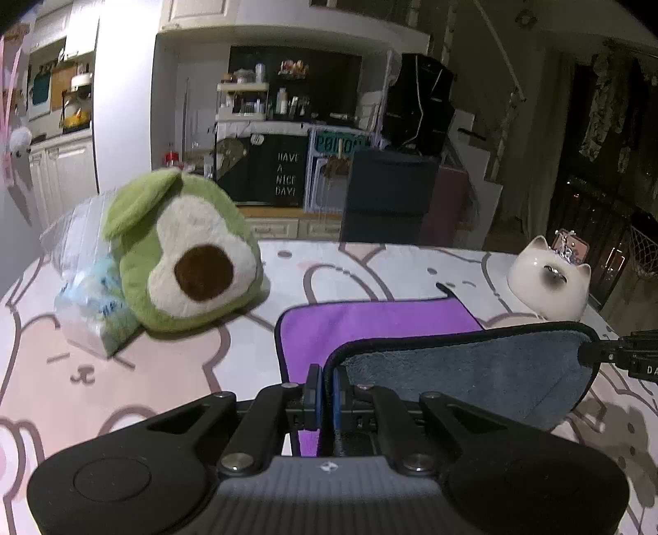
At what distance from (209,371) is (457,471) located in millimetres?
289

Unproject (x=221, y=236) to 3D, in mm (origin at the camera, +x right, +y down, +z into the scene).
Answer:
(-122, -74, 330)

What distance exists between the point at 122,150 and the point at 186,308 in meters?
1.895

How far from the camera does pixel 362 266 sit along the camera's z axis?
0.513 meters

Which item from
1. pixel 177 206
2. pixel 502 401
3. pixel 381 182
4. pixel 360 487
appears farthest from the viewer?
pixel 381 182

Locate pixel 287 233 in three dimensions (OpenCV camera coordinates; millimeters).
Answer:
(-280, -470, 2076)

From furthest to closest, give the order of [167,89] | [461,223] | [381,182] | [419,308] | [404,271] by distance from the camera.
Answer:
[461,223]
[167,89]
[381,182]
[404,271]
[419,308]

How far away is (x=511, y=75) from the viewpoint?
5.129 feet

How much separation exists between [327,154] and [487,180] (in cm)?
131.9

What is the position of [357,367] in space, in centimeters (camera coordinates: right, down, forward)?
(1.7, 3.8, 17.3)

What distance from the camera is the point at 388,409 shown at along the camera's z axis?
87mm

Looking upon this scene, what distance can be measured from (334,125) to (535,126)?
6.736 ft

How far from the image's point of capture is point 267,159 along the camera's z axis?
5.987 feet

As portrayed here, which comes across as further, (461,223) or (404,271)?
(461,223)

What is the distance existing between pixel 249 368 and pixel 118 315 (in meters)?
0.157

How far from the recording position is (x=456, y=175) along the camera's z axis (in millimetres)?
1765

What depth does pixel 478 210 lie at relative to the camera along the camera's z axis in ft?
7.318

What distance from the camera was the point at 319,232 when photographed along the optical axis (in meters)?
2.118

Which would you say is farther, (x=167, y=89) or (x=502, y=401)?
(x=167, y=89)

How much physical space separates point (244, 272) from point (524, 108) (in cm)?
312.2

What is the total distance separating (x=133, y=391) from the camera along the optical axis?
25.6cm

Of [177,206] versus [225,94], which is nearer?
[177,206]

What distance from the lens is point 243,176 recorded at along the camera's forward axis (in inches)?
73.52
